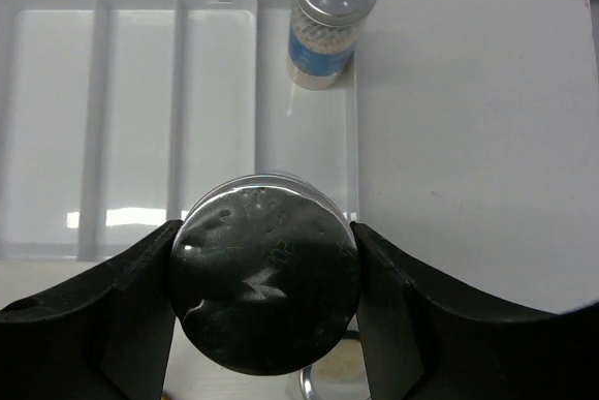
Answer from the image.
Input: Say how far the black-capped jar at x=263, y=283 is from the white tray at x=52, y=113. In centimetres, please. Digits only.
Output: 38.0
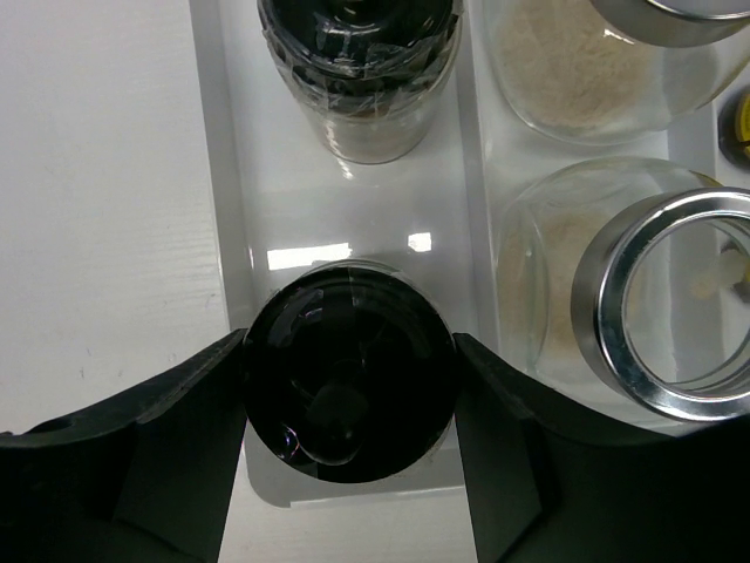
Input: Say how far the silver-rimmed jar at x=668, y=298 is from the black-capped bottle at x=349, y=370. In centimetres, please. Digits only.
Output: 19.5
